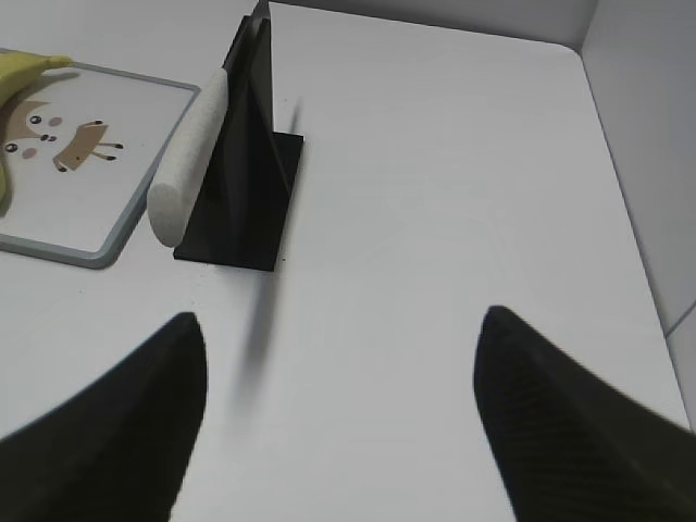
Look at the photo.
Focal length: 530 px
### What's the distance from my viewpoint to pixel column 20, row 252? Reply in plain English.
The distance between the lens and pixel column 20, row 252 is 39.8cm.

### What's the range from the camera to pixel column 276, row 181? Reply in plain English.
From the viewpoint of this photo, pixel column 276, row 181 is 44.2cm away.

### Say which is nearer to the lens: pixel column 191, row 202 or pixel column 675, row 340. Reply in plain English.
Of the two, pixel column 191, row 202 and pixel column 675, row 340, the one nearest the camera is pixel column 191, row 202.

### What is the distance between the camera and pixel column 275, row 303? Reply in plain English.
From the viewpoint of this photo, pixel column 275, row 303 is 39.5cm away.

### how far between pixel column 261, row 137 and pixel column 675, row 340
Reply in plain English.
The distance from pixel column 261, row 137 to pixel column 675, row 340 is 34.7cm.

